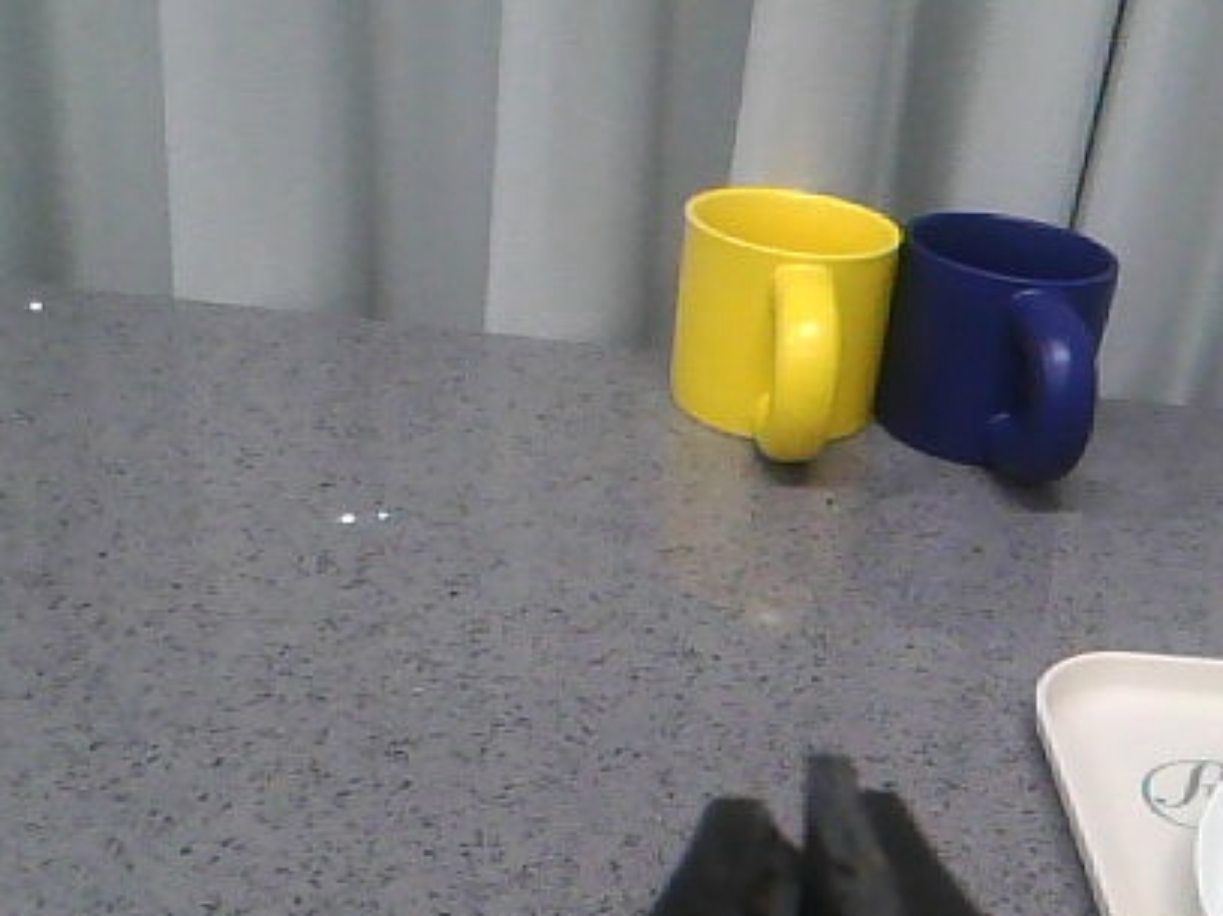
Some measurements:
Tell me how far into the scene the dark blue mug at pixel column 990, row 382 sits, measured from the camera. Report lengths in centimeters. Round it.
58
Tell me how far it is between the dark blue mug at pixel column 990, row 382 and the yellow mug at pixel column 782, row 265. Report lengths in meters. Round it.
0.09
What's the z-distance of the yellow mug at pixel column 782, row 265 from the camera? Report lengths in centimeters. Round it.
56
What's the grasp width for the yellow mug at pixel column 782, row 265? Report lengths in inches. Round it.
3
